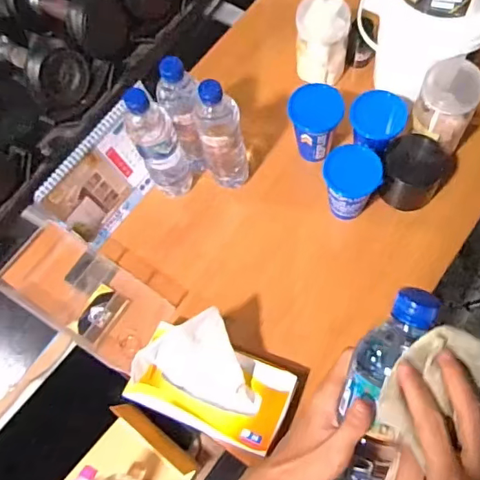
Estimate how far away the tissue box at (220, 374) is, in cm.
71.8
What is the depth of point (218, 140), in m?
0.76
